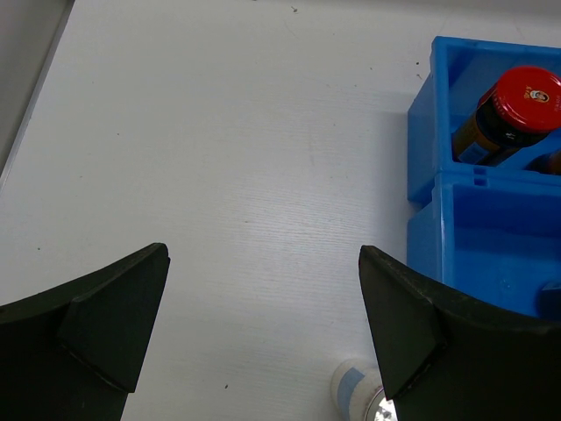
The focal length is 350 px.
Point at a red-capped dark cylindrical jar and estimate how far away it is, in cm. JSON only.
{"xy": [517, 113], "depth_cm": 29.1}
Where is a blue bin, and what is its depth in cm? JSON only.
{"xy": [466, 66], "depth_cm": 36.6}
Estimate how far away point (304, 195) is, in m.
0.414
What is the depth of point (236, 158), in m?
0.429
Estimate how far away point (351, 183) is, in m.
0.419
